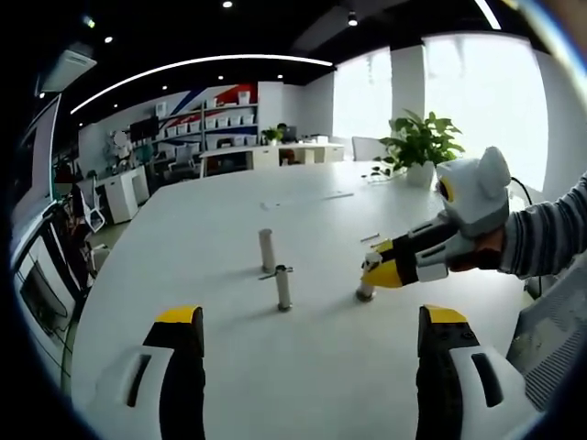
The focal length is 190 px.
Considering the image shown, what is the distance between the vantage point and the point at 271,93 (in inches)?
179.24

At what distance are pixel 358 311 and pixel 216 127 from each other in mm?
5179

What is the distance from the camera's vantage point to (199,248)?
333 millimetres

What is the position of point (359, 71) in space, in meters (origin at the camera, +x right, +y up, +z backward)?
(1.091, 3.053, -2.908)

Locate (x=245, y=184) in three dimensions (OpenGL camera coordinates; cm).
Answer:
(-24.0, 15.7, -73.9)

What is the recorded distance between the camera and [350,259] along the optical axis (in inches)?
12.29

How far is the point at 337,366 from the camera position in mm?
151

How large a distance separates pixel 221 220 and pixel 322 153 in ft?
10.22

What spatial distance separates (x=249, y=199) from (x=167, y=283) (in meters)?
0.38

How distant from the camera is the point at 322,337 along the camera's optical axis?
18.4cm

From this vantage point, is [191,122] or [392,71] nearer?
[392,71]

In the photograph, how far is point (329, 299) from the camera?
0.775 ft

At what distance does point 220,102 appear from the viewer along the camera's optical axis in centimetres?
413.9

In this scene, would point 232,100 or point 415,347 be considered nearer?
point 415,347

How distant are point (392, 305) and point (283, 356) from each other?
14.8 cm

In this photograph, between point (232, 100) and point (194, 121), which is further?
point (232, 100)

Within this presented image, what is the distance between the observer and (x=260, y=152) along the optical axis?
268.4 centimetres
